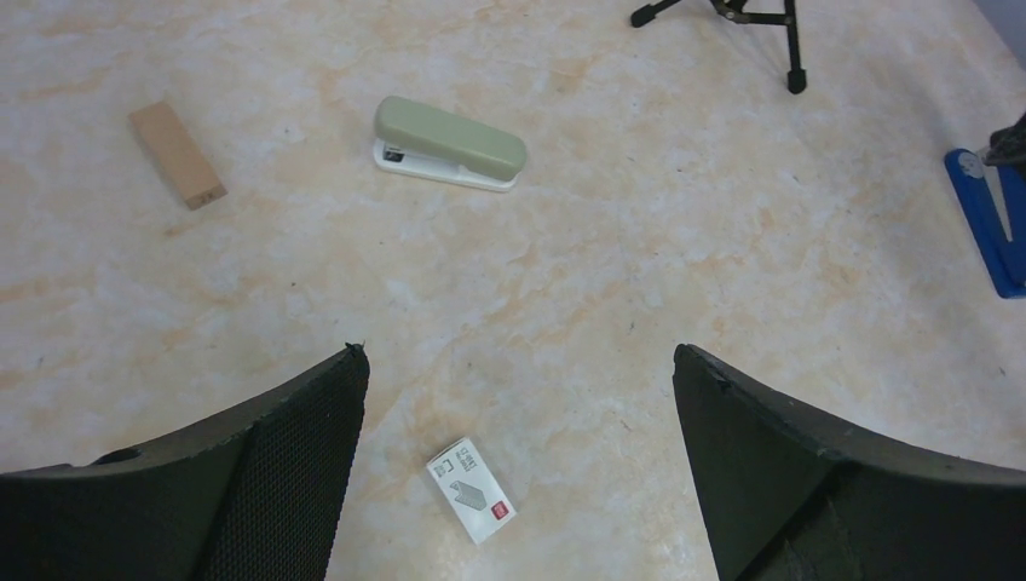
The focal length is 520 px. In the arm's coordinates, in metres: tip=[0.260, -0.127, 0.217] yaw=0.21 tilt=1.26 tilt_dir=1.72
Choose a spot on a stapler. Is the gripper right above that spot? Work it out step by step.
Stapler: pixel (436, 145)
Going straight down, the gripper lands at: (462, 436)
Offset right in the image ≈ -0.029 m
Offset up in the image ≈ 0.183 m
Image right, in the arm's axes = (cos(yaw), sin(yaw)) = (cos(0.21), sin(0.21)) = (0.978, 0.208)
Image up, in the arm's axes = (-sin(yaw), cos(yaw)) = (-0.208, 0.978)
Move = offset right * image right + offset up * image up = -0.029 * (0.978, 0.208) + 0.183 * (-0.208, 0.978) = (-0.066, 0.173) m
New position = tip + move = (0.260, -0.127) + (-0.066, 0.173) = (0.194, 0.046) m
Distance to move = sqrt((-0.066)^2 + 0.173^2) = 0.185 m
Lined up (within 0.02 m)? 0.185 >= 0.02, so no
